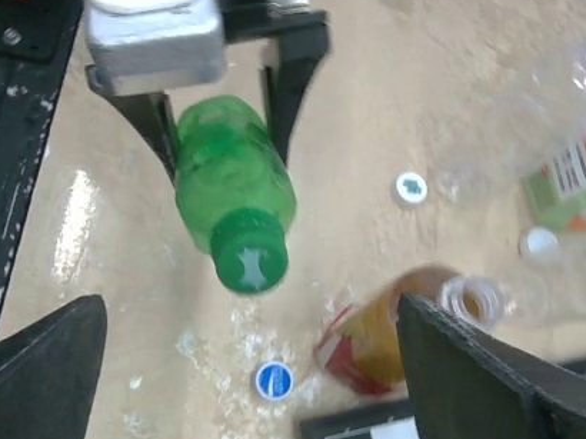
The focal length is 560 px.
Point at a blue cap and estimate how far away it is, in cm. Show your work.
Position in the image: (275, 381)
Edge pixels: (256, 384), (294, 377)
Apparent span = √((294 - 256)² + (384 - 377)²) = 39 px
Physical span ≈ 2.9 cm
Distance = focal length × physical span / apparent span = 560 × 2.9 / 39 = 41.6 cm
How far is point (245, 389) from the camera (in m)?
0.43
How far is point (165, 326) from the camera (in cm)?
43.6
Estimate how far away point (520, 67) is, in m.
0.58
